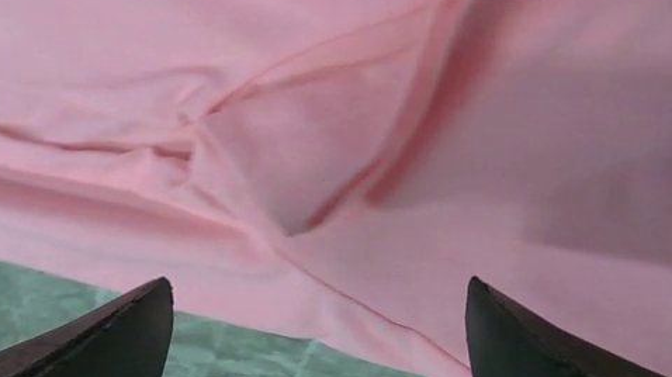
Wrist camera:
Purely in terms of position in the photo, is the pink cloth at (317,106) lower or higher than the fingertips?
higher

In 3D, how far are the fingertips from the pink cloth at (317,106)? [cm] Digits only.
6.4

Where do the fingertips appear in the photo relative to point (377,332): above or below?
above

